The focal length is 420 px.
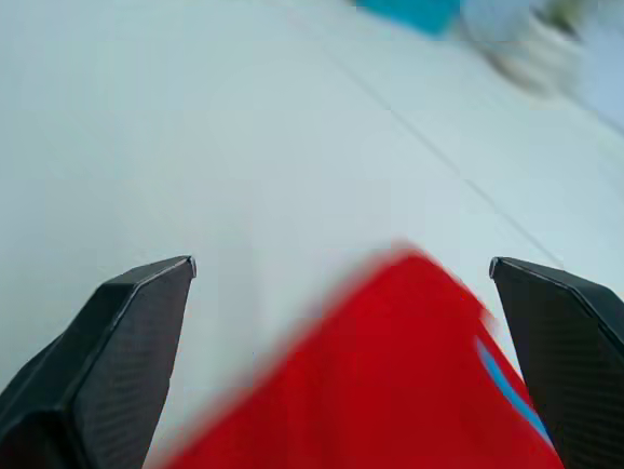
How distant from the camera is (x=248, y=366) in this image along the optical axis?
0.169 meters

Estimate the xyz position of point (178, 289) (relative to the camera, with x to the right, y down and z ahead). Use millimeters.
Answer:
(-29, 12, 94)

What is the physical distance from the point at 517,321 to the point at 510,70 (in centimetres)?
59.4

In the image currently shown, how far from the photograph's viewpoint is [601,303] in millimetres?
67

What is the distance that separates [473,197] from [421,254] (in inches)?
3.99

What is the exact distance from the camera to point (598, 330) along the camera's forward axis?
63mm

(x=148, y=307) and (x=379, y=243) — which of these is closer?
(x=148, y=307)

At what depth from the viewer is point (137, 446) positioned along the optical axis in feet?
0.235

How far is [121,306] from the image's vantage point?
6.8 centimetres

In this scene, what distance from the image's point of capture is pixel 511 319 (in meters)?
0.093

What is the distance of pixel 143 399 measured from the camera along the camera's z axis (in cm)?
7.3

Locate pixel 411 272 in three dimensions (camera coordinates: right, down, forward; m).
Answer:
(0.056, 0.021, 0.236)

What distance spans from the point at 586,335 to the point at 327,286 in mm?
152

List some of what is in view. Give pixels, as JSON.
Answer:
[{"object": "red cloth", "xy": [408, 405]}]

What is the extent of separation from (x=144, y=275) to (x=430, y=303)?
17.2cm

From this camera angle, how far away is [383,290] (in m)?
0.221

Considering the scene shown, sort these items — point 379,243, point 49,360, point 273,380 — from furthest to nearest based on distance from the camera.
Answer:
point 379,243
point 273,380
point 49,360
